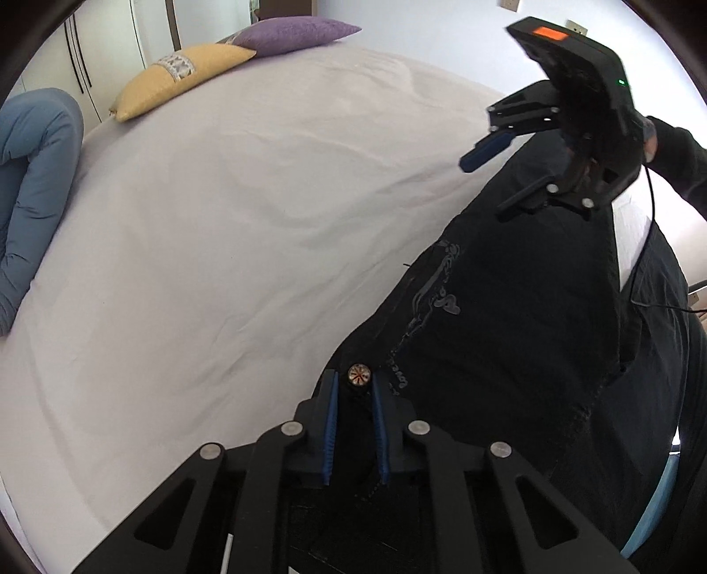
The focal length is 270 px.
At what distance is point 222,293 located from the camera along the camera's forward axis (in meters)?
0.218

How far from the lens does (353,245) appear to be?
24.0cm

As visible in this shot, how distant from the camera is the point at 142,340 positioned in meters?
0.197

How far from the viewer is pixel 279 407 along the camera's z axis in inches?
7.21

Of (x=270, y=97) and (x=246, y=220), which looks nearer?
(x=246, y=220)

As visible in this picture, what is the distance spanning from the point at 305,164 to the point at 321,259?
0.140 meters

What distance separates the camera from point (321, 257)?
234mm

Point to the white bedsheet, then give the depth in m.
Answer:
[220, 220], 0.252 m

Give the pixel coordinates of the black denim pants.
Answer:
[507,335]

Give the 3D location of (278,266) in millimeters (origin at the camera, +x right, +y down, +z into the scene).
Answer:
(-67, -34, 230)

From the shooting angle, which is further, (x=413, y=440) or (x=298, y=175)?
(x=298, y=175)

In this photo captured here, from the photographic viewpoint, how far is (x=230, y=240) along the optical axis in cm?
24.1

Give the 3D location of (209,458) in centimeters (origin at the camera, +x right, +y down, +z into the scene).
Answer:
(-4.2, 4.4, 6.0)

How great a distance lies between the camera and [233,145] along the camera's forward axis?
31.0 cm

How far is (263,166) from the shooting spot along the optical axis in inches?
11.24

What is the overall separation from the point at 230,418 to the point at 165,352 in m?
0.087

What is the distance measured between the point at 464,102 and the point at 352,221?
15.82 inches

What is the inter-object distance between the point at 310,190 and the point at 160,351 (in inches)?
8.66

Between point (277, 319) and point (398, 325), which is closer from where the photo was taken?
point (398, 325)
